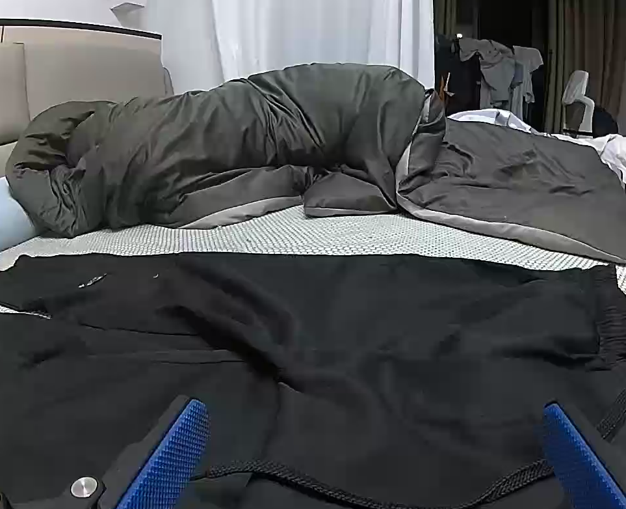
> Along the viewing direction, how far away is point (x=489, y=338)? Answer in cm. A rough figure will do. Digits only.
25
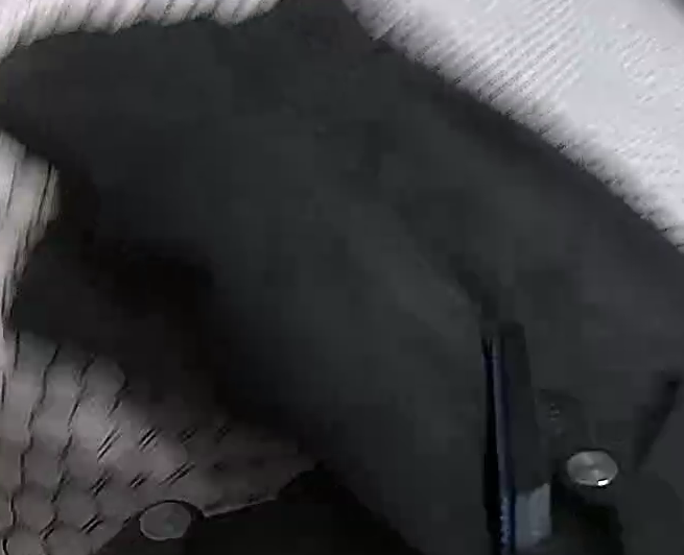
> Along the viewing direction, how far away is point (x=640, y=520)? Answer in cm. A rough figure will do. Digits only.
7
